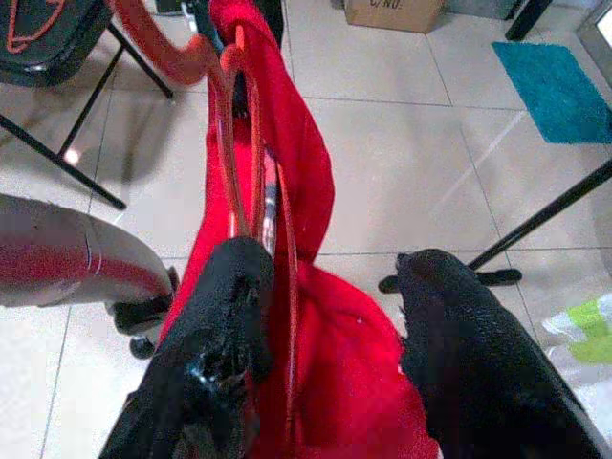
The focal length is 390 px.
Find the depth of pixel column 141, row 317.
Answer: 48.1 cm
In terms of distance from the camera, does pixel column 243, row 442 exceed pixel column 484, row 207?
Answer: no
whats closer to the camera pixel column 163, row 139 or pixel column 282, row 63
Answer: pixel column 282, row 63
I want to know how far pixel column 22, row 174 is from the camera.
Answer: 95.7 cm
